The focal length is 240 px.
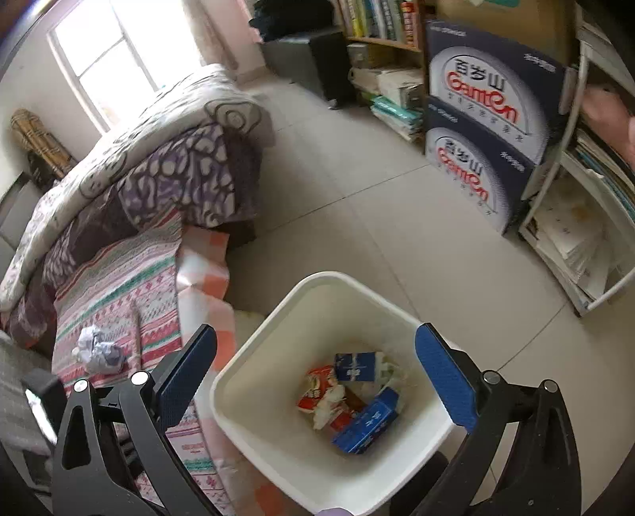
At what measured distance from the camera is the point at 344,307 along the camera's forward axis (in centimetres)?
31.8

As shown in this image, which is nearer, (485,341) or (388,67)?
(485,341)

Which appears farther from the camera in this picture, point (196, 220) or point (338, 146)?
point (338, 146)

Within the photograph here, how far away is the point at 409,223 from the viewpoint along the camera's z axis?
604 millimetres

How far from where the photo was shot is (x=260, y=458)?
188 mm

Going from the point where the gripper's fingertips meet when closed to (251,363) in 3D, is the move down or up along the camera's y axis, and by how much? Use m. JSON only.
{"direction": "down", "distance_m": 0.086}

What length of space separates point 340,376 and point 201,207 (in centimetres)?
42.6

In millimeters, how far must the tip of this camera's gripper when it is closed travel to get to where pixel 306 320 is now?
186

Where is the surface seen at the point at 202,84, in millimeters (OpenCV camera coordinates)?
(-376, -571, 578)

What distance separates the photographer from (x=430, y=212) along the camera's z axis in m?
0.61

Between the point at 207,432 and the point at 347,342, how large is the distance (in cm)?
29.1

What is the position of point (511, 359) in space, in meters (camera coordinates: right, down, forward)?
(0.420, 0.215, 0.373)

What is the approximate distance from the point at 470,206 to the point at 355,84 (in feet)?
2.38

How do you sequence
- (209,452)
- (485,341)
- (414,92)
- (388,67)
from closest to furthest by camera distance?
(209,452) → (485,341) → (414,92) → (388,67)

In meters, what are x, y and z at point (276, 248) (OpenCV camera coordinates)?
(-0.114, -0.032, 0.666)

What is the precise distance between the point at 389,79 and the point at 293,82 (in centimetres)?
94.4

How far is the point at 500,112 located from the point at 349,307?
0.51 metres

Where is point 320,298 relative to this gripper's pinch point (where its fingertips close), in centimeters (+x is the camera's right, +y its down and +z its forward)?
(0.3, 1.0, 16.5)

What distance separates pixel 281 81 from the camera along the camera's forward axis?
150.4 centimetres

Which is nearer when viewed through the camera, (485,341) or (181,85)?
(485,341)

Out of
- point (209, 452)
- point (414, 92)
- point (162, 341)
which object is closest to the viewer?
point (209, 452)

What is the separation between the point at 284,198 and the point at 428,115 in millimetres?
517

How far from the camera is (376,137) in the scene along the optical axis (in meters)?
0.83

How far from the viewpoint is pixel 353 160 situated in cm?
78.5

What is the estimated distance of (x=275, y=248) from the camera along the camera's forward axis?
666mm

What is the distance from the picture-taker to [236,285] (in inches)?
24.86

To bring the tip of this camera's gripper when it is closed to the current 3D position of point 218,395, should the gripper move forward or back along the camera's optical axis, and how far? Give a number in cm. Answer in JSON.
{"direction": "forward", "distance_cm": 10.4}
